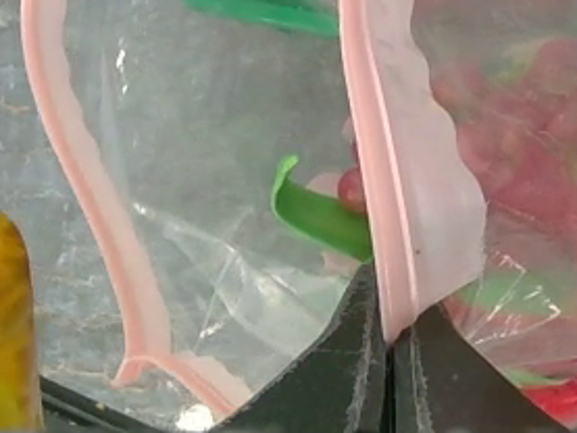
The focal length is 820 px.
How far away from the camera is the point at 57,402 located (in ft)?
1.980

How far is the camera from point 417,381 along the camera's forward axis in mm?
92

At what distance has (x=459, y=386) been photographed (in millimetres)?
90

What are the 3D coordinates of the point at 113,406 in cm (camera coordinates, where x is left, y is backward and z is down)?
(11.5, -57.3, 12.7)

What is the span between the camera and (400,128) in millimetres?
130

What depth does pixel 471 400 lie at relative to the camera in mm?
86

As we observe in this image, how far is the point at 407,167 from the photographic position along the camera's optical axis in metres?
0.128

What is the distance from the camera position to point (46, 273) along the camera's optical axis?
0.614 m

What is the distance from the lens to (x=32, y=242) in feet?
2.049

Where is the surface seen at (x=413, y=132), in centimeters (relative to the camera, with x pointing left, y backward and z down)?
(-2.0, -13.1, -1.4)

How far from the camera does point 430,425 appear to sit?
3.13 inches
